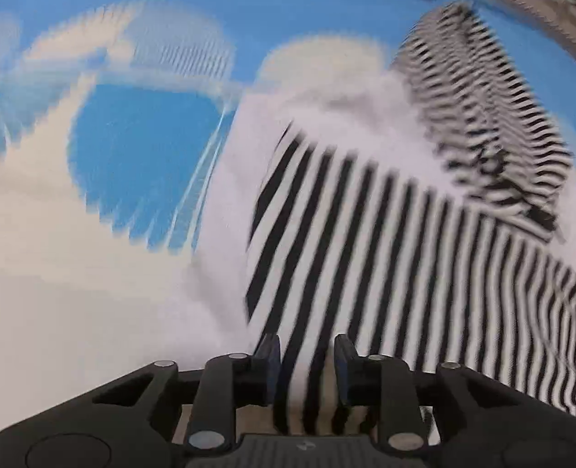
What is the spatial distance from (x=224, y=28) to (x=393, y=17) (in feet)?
0.875

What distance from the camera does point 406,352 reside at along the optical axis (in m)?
0.196

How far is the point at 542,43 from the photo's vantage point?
0.598 meters

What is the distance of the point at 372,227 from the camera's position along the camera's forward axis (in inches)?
9.32

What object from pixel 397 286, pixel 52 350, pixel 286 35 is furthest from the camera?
pixel 286 35

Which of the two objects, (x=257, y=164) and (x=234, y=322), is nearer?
(x=234, y=322)

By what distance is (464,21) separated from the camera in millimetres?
400

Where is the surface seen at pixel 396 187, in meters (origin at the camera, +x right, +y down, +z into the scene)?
(0.085, -0.038, 0.258)

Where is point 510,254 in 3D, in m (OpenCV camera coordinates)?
(0.190, 0.014, 0.245)

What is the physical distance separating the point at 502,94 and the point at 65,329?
52.3cm

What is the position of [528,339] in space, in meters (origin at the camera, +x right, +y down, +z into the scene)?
(0.193, 0.082, 0.212)

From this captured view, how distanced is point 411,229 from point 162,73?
264mm

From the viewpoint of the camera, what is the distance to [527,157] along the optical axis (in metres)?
0.304

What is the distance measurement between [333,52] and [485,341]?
0.326 meters

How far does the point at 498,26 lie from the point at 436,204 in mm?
639

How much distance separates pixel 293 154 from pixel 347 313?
4.94 inches

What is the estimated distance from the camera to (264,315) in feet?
0.644

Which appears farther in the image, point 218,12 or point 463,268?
point 218,12

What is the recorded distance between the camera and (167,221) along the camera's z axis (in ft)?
0.706

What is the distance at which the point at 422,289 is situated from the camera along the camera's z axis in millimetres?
220

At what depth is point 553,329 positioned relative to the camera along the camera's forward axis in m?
0.221

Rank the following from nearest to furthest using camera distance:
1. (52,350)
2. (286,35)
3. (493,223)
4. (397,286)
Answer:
(52,350) → (397,286) → (493,223) → (286,35)
